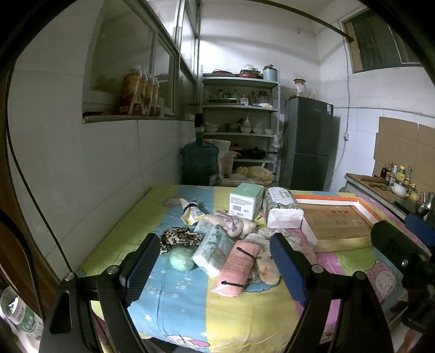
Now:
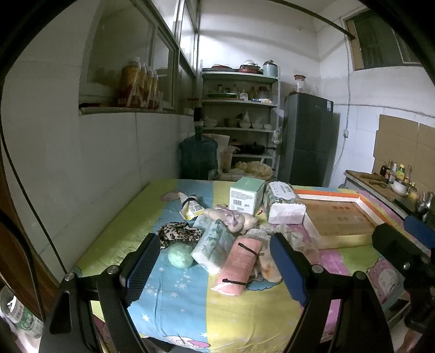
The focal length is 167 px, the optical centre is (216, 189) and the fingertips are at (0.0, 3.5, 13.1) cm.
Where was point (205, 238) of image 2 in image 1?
[205, 242]
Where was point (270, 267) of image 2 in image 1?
[267, 270]
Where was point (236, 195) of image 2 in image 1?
[236, 201]
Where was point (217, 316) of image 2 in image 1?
[216, 316]
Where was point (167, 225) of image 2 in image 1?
[169, 230]
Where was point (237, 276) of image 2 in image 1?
[235, 278]
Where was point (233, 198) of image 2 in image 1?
[232, 204]
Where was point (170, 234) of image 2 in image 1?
[172, 238]
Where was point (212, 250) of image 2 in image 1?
[212, 253]
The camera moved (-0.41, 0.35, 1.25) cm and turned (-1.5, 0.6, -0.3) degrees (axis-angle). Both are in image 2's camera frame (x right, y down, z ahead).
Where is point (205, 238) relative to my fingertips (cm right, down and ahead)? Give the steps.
Match in image 1: (205, 242)
Lens distortion: small
Without the rotation = (205, 242) rotated by (1.5, -0.6, 0.3) degrees = (203, 237)
Disparity in x = 203 - 205 = -2 px, too small to triangulate
Depth ≈ 24.3 cm
Right of the camera ≈ -1.6 cm
Down from the camera ≈ 7.4 cm
Offset = (right, down, depth) - fingertips = (-1.6, 7.4, 24.3) - (0.0, 3.5, 13.1) = (-1.6, 3.9, 11.2) cm
Is that point where the fingertips would close? no
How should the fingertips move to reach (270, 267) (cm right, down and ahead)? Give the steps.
Match in image 1: (267, 270)
Lens distortion: too large to triangulate
Depth ≈ 21.6 cm
Right of the camera ≈ 7.9 cm
Down from the camera ≈ 11.4 cm
Offset = (right, down, depth) - fingertips = (7.9, 11.4, 21.6) - (0.0, 3.5, 13.1) = (7.9, 7.9, 8.5) cm
Is that point where the fingertips would close? no
